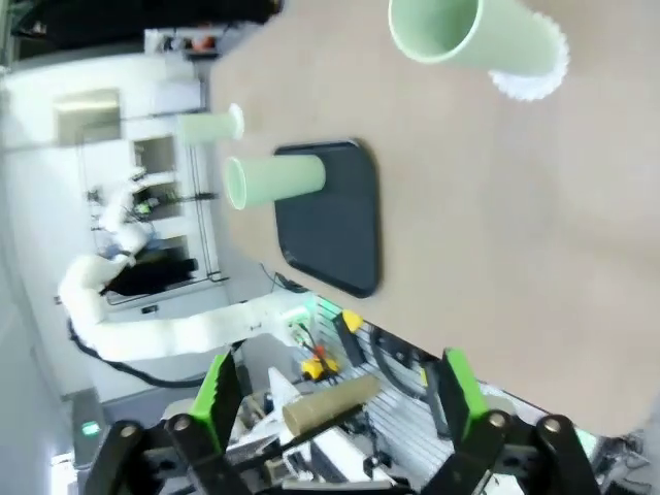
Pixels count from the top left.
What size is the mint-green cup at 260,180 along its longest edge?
~6.9 in.
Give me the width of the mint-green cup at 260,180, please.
~2.9 in.
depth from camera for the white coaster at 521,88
~12.8 in.
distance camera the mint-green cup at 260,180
~22.6 in.
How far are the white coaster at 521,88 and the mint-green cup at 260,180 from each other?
~15.7 in.
